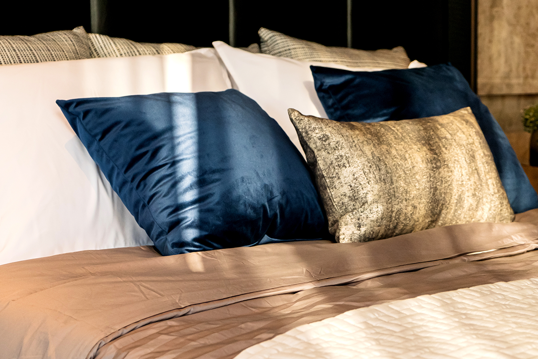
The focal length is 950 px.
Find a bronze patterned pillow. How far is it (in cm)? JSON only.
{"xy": [402, 175], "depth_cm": 193.8}
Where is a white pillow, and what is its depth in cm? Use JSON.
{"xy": [43, 147], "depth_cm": 190.2}
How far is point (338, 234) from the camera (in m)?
1.909
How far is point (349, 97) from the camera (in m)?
2.292
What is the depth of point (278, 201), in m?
1.895
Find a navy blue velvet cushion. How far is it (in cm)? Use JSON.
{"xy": [201, 169], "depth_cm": 185.1}
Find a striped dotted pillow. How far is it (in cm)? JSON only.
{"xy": [331, 53], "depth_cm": 263.6}
